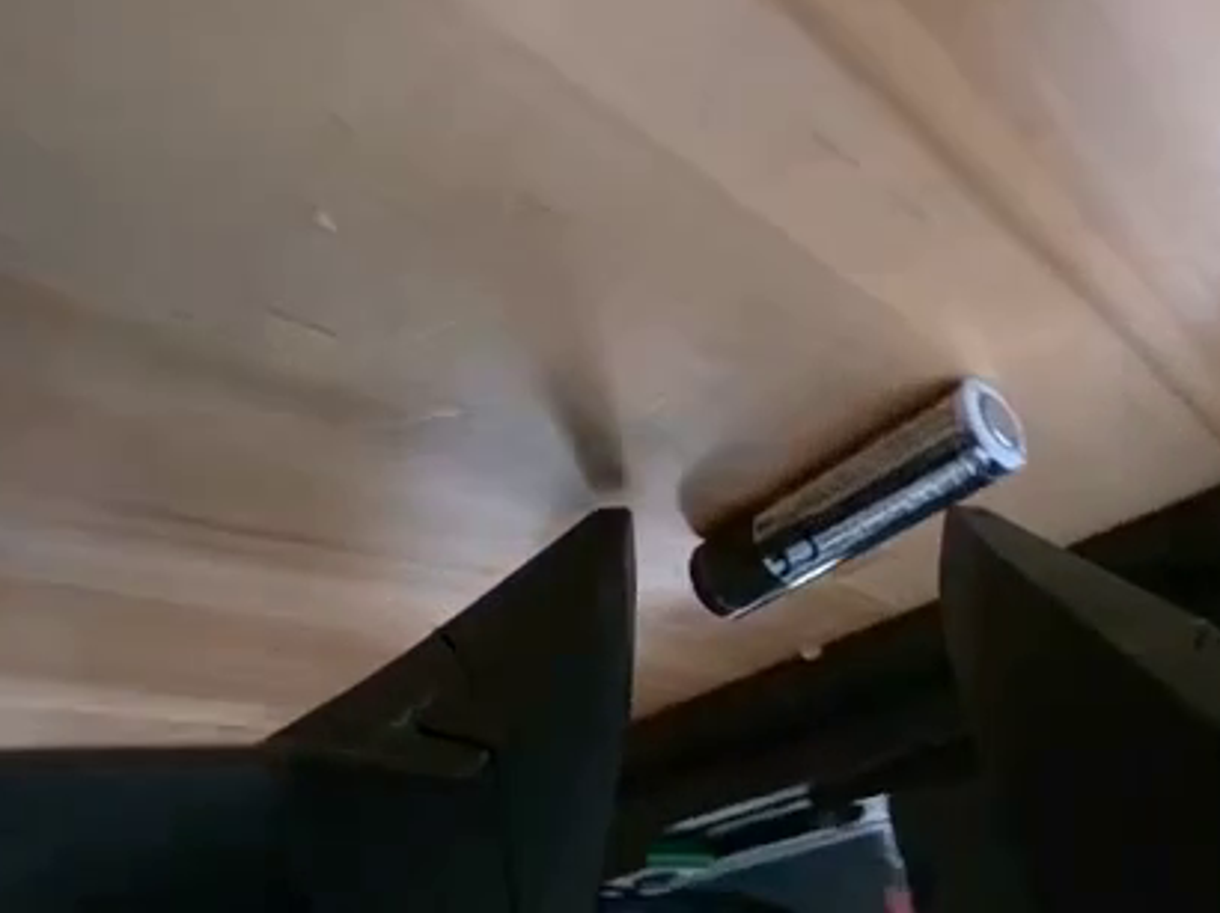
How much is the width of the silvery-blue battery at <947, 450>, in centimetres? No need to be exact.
Around 1 centimetre across.
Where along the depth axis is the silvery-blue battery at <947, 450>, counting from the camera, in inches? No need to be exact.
Its depth is about 4 inches.
